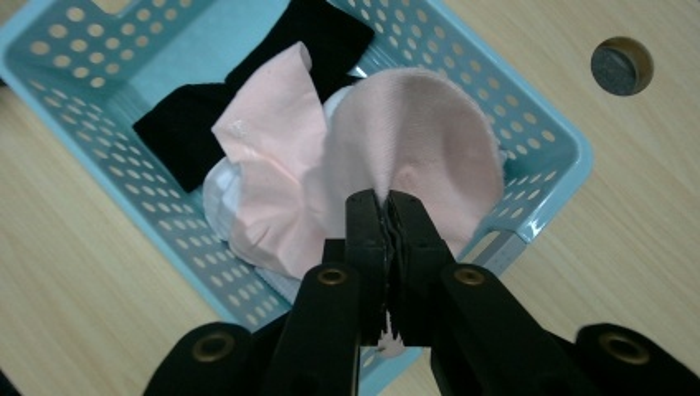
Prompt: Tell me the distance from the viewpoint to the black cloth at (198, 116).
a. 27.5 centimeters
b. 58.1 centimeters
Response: a

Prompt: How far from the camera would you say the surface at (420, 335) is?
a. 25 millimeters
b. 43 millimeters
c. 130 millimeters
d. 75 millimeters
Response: d

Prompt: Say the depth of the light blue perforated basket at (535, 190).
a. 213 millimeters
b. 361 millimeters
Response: a

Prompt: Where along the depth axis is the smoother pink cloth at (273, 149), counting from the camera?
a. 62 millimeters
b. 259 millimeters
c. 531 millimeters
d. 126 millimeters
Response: b

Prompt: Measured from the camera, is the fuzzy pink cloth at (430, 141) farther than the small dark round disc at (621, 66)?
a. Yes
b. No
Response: b

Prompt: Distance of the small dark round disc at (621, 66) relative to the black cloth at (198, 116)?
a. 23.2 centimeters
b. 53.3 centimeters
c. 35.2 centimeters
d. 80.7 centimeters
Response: c

